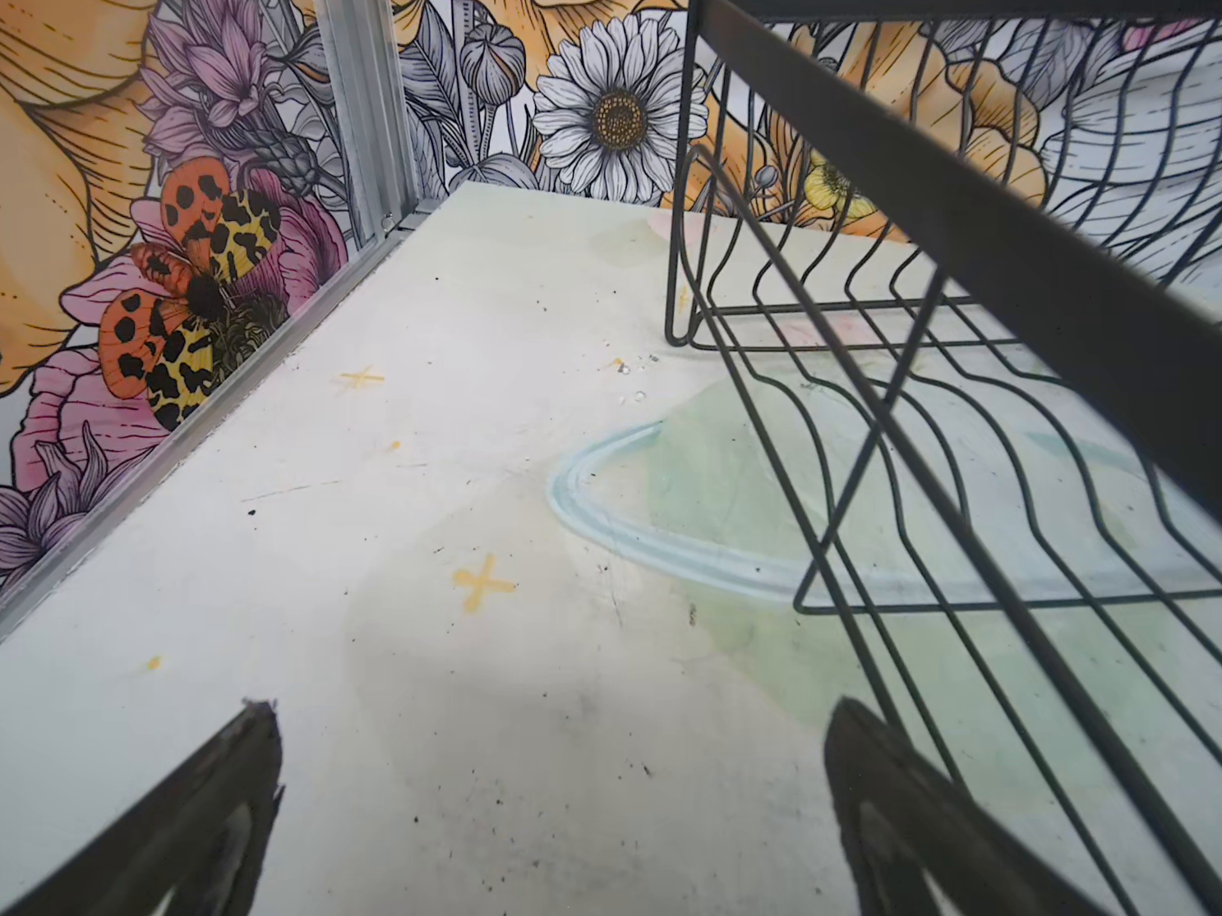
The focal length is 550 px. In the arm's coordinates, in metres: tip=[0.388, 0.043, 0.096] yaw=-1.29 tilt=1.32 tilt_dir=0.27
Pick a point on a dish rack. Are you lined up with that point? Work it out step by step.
Dish rack: at (1066, 289)
Spot straight below the gripper: (547, 874)
Offset right in the image ≈ 0.068 m
Offset up in the image ≈ 0.027 m
Image right, in the arm's axes = (cos(yaw), sin(yaw)) = (cos(-1.29), sin(-1.29)) = (0.277, -0.961)
Image up, in the arm's axes = (-sin(yaw), cos(yaw)) = (0.961, 0.277)
Move = offset right × image right + offset up × image up = 0.068 × (0.277, -0.961) + 0.027 × (0.961, 0.277) = (0.045, -0.058) m
New position = tip + move = (0.388, 0.043) + (0.045, -0.058) = (0.433, -0.015) m
Length of the move = √(0.045² + (-0.058)²) = 0.073 m
Lined up (within 0.02 m)? 0.073 ≥ 0.02, so no
